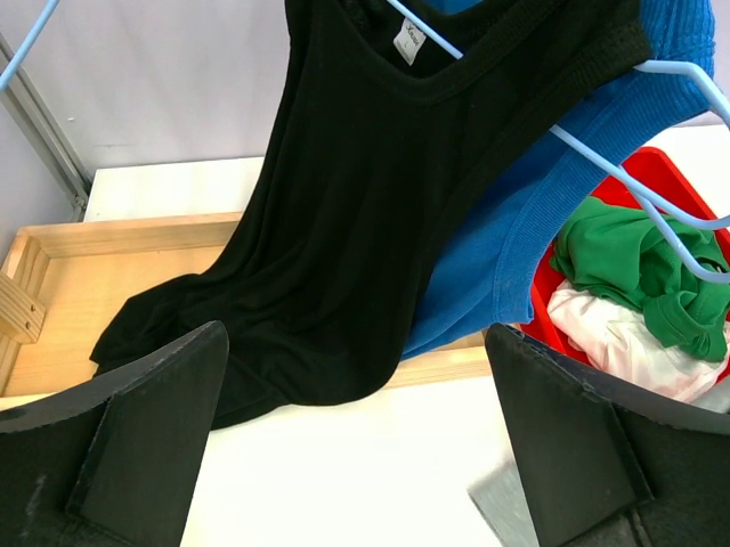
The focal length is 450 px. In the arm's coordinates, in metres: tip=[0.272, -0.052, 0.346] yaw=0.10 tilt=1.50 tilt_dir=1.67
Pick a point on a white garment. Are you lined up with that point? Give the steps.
White garment: pixel (605, 329)
Spot straight below the gripper: (346, 507)
Error right in the image: about 0.287 m
Error up in the image: about 0.178 m
Image right, in the arm's axes = (cos(yaw), sin(yaw)) = (cos(0.10), sin(0.10)) = (0.995, 0.100)
Image up, in the arm's axes = (-sin(yaw), cos(yaw)) = (-0.100, 0.995)
Move = error right * image right + error up * image up = 0.287 * (0.995, 0.100) + 0.178 * (-0.100, 0.995) = (0.268, 0.206) m
New position = tip + move = (0.272, -0.052) + (0.268, 0.206) = (0.540, 0.154) m
Length of the move = sqrt(0.268^2 + 0.206^2) = 0.338 m
Lined up (within 0.02 m)? 0.338 >= 0.02, so no
